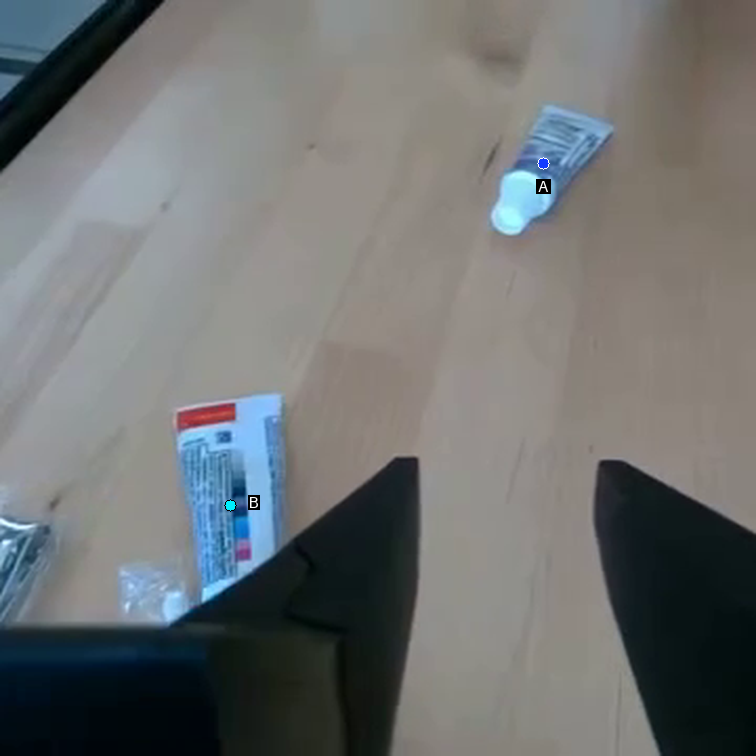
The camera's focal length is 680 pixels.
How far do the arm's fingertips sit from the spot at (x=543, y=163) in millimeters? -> About 221 mm
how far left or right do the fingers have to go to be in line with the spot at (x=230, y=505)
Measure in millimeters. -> Left: 79 mm
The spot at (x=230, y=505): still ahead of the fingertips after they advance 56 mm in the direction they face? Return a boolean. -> True
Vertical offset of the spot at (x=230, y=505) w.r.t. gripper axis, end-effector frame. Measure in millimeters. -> Down: 56 mm
